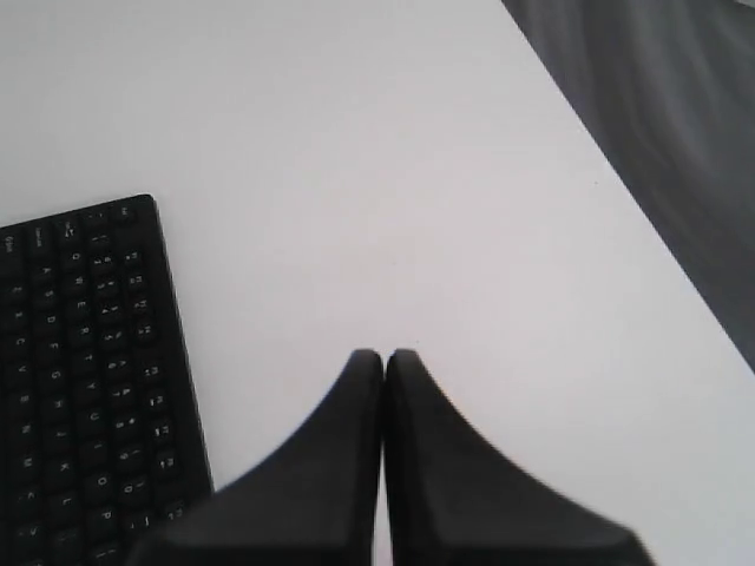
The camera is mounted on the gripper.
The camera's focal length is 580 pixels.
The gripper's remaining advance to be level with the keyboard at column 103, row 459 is 18.0 centimetres.
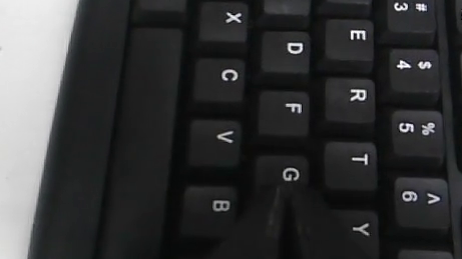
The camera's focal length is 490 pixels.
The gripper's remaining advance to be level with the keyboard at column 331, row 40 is 4.5 centimetres.
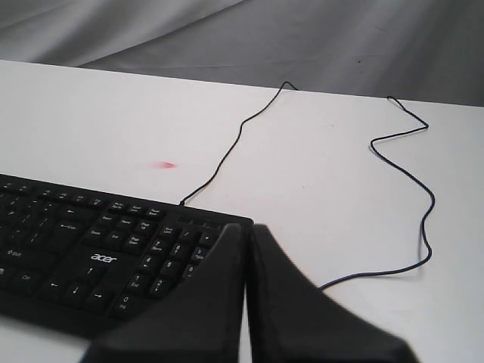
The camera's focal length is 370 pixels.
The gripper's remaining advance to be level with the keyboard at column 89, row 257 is 17.2 centimetres.
